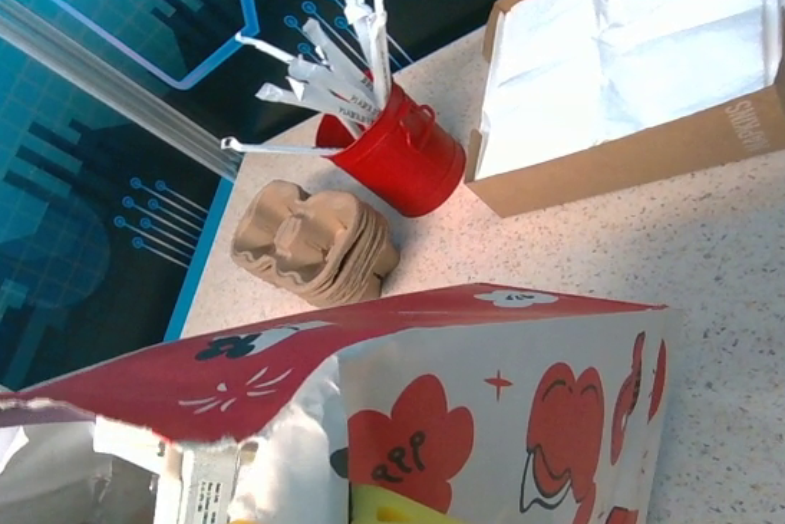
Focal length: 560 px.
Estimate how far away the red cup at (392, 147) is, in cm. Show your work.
Actual span ~ 9.0 cm
Opposite edges: (364, 186), (424, 105)
Span in the image = sqrt((424 - 364)**2 + (186 - 105)**2) = 101 px
Depth = focal length * actual span / span in the image = 560 * 9.0 / 101 = 49.9 cm
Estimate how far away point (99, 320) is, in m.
0.87
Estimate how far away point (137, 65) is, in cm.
86.3
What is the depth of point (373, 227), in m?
0.51
